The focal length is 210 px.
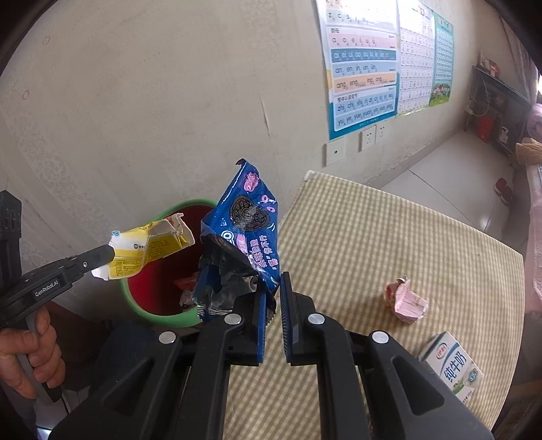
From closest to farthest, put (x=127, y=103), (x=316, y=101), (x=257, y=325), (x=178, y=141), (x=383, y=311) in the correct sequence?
(x=257, y=325), (x=383, y=311), (x=127, y=103), (x=178, y=141), (x=316, y=101)

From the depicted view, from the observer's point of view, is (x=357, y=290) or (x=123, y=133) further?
(x=123, y=133)

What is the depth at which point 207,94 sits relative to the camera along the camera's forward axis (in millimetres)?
335

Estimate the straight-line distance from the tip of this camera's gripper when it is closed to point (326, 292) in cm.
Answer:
16.7

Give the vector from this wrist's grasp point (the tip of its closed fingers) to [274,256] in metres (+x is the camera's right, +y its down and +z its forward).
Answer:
(0.001, -0.019, -0.004)

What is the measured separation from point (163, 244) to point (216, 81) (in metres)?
0.329

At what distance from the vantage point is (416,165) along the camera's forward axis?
1.009 m

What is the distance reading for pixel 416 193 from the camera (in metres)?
0.894

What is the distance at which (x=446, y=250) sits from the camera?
25.7 cm

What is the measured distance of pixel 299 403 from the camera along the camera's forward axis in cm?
18.6

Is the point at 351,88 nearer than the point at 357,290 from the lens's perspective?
No

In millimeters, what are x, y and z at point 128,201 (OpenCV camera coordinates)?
(-325, -60, 390)

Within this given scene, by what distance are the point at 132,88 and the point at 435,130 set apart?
5.090 feet

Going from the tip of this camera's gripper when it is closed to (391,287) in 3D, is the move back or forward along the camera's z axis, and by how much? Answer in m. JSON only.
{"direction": "forward", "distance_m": 0.085}

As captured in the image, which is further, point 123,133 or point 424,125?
point 424,125

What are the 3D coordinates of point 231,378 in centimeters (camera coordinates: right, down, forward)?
(-5.2, 19.7, 21.8)

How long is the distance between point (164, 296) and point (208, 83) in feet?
1.517

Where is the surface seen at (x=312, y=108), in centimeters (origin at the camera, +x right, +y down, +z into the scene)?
(10.9, -31.5, 47.7)

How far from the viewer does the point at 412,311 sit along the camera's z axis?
0.192 m

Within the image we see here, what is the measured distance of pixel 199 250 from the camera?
0.499 metres

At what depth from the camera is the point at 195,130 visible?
0.377 metres

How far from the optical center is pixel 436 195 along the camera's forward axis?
860 mm

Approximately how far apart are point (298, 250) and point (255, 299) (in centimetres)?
23.0

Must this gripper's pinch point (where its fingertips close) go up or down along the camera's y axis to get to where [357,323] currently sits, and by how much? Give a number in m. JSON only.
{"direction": "down", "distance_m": 0.088}

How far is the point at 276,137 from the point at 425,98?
88.8 cm

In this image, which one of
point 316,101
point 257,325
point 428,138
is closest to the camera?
point 257,325

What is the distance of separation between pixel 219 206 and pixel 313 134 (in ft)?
1.637
